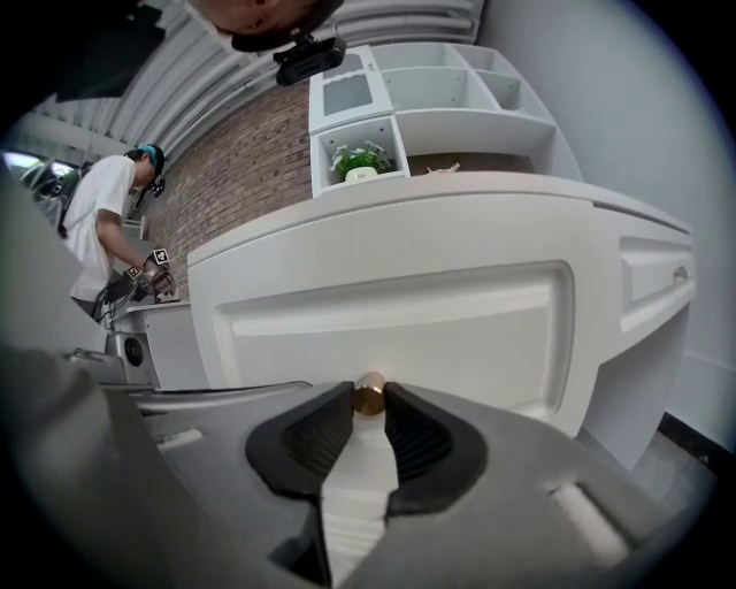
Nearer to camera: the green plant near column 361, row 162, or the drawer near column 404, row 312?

The drawer is closest.

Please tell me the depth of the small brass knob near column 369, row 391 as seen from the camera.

About 9.6 centimeters.

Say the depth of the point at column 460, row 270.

Somewhere near 9.4 centimeters.

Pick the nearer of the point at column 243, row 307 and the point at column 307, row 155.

The nearer one is the point at column 243, row 307.

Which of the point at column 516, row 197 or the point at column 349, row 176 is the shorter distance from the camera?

The point at column 516, row 197, I think.

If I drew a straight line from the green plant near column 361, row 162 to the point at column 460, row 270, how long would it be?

Straight line: 58.4 centimeters.

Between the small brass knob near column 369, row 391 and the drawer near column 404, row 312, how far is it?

Best guess: 5.2 centimeters.

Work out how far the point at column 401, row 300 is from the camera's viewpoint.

The point at column 401, row 300 sits about 10.5 centimeters away.

